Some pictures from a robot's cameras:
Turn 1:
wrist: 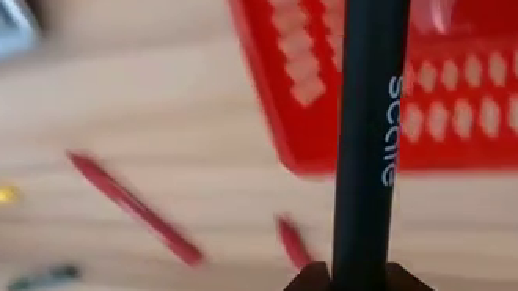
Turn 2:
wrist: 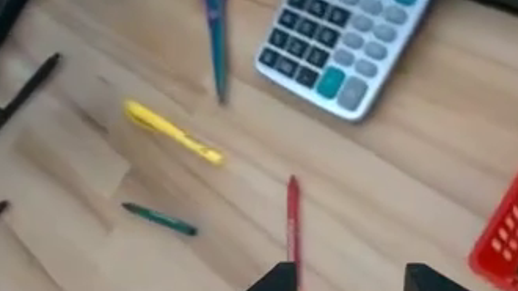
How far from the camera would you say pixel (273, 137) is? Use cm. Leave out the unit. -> 41.6
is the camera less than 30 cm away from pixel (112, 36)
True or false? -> false
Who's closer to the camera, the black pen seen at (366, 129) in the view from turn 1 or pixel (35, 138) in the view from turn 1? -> black pen seen at (366, 129) in the view from turn 1
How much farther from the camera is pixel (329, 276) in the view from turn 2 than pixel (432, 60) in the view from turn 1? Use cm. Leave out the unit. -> 18.6
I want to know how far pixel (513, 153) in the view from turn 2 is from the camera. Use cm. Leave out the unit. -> 31.4
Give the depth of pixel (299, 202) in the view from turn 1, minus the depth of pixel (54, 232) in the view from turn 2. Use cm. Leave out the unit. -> -29.1
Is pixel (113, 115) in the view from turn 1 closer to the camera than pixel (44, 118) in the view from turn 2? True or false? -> true
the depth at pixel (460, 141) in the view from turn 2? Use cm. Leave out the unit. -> 33.5
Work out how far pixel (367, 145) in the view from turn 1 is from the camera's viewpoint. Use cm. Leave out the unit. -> 8.0
